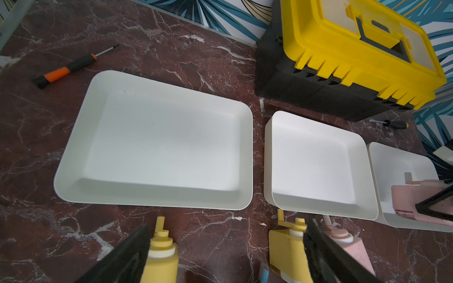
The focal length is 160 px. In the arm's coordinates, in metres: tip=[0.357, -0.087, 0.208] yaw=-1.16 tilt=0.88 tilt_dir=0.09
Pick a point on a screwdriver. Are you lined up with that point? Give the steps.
Screwdriver: at (88, 59)
Going straight down, the gripper lands at: (185, 213)
Error right in the picture ≈ -0.186 m
Error up in the picture ≈ 0.236 m
Picture right, in the arm's axes = (cos(yaw), sin(yaw)) = (cos(-1.16), sin(-1.16)) = (0.399, -0.917)
Picture up, in the arm's axes = (-sin(yaw), cos(yaw)) = (0.917, 0.399)
Move = error right · picture right + error up · picture up = -0.186 · (0.399, -0.917) + 0.236 · (0.917, 0.399) = (0.142, 0.265) m
Goal = tip + move = (0.357, -0.087) + (0.142, 0.265) = (0.499, 0.178) m
Distance to move = √(0.142² + 0.265²) = 0.301 m
Lined up (within 0.02 m)? 0.301 ≥ 0.02, so no
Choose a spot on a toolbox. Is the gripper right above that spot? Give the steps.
Toolbox: at (346, 60)
Going straight down, the gripper lands at: (185, 213)
Error right in the picture ≈ 0.218 m
Error up in the picture ≈ 0.217 m
Picture right, in the arm's axes = (cos(yaw), sin(yaw)) = (cos(-1.16), sin(-1.16)) = (0.399, -0.917)
Picture up, in the arm's axes = (-sin(yaw), cos(yaw)) = (0.917, 0.399)
Move = error right · picture right + error up · picture up = 0.218 · (0.399, -0.917) + 0.217 · (0.917, 0.399) = (0.286, -0.113) m
Goal = tip + move = (0.357, -0.087) + (0.286, -0.113) = (0.643, -0.200) m
Distance to move = √(0.286² + (-0.113)²) = 0.308 m
Lined up (within 0.02 m)? 0.308 ≥ 0.02, so no
